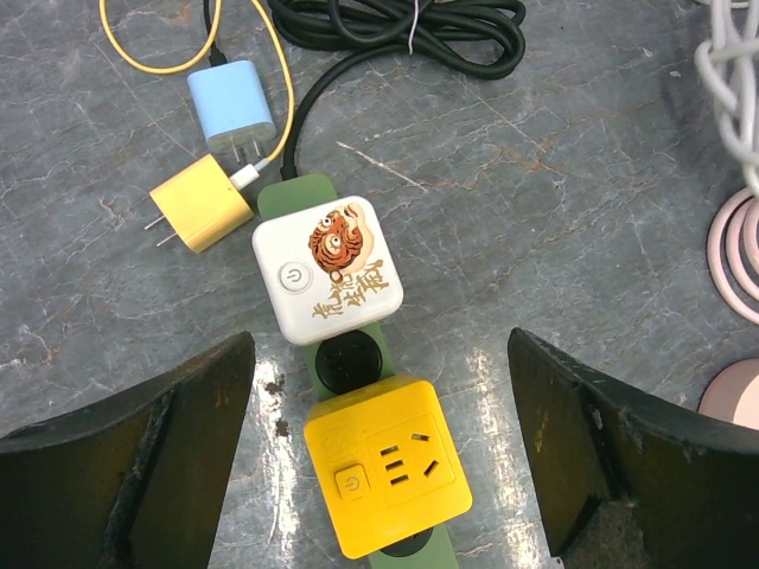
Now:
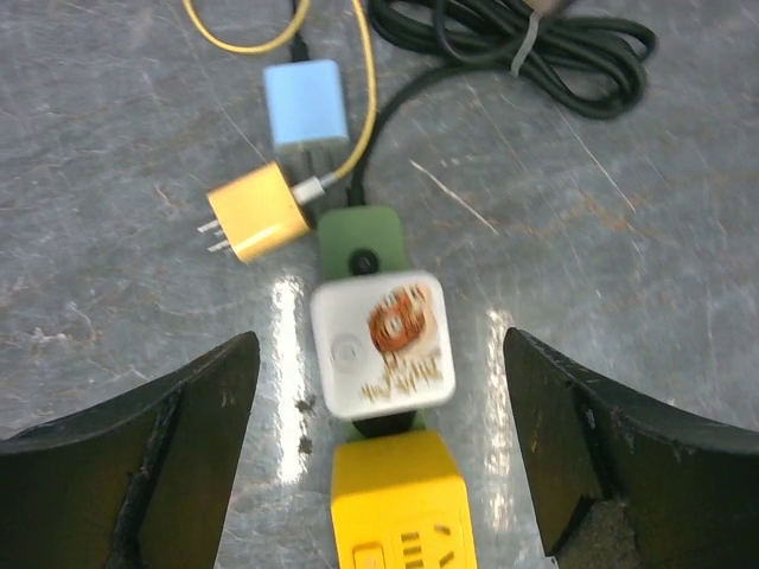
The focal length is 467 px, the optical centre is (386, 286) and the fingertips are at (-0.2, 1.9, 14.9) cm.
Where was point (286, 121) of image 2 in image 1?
[214, 115]
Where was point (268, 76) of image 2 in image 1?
[192, 81]
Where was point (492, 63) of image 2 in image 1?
[391, 45]
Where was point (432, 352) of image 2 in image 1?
[375, 264]
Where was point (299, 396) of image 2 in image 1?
[268, 379]
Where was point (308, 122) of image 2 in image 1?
[235, 113]
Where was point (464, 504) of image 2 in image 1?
[437, 410]
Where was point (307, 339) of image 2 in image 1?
[266, 319]
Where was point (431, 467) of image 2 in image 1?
[399, 384]
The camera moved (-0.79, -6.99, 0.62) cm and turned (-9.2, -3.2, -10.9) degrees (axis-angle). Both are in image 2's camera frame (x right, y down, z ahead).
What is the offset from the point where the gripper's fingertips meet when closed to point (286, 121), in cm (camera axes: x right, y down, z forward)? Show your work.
Same point in image 1: (214, 115)
Lens distortion: small
Corrected for the turn = (214, 115) rotated by (9.2, 3.2, 10.9) degrees = (275, -2)
Shift in y = -2 - 121 = -123 px
Pixels from centre = -2 - 286 = -288 px
Depth = (focal length * move down - pixels from centre * move ahead) / shift = (467 * (-6.99) - (-288) * 0.62) / (-123) = (-3264.33 - (-178.56)) / (-123) = -3085.77 / (-123) = 25.1 cm
Right of the camera = (x - centre x) * depth / focal length = (286 - 386) * 25.1 / 467 = -5.4 cm
Down from the camera = (y - centre y) * depth / focal length = (121 - 286) * 25.1 / 467 = -8.9 cm
Offset = (right, down, depth) - fingertips = (-5.4, -8.9, 25.1) - (-0.2, 1.9, 14.9) = (-5.2, -10.8, 10.2) cm
Is that point where the fingertips would close? no
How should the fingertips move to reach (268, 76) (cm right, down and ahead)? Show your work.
Same point in image 1: (192, 81)
Lens distortion: small
Corrected for the turn = (192, 81) rotated by (9.2, 3.2, 10.9) degrees = (257, -45)
Shift in y = -45 - 76 = -121 px
Pixels from centre = -45 - 286 = -331 px
Depth = (focal length * move down - pixels from centre * move ahead) / shift = (467 * (-6.99) - (-331) * 0.62) / (-121) = (-3264.33 - (-205.22)) / (-121) = -3059.11 / (-121) = 25.3 cm
Right of the camera = (x - centre x) * depth / focal length = (268 - 386) * 25.3 / 467 = -6.4 cm
Down from the camera = (y - centre y) * depth / focal length = (76 - 286) * 25.3 / 467 = -11.4 cm
Offset = (right, down, depth) - fingertips = (-6.4, -11.4, 25.3) - (-0.2, 1.9, 14.9) = (-6.2, -13.3, 10.4) cm
Is that point where the fingertips would close? no
